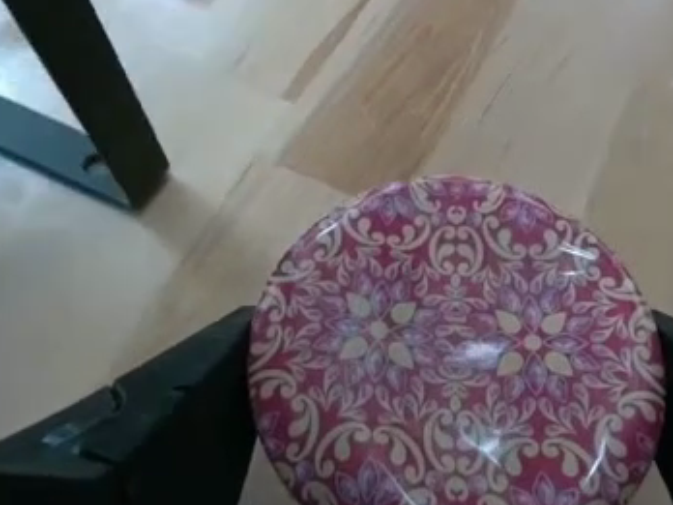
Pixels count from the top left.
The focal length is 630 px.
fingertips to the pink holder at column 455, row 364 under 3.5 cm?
yes
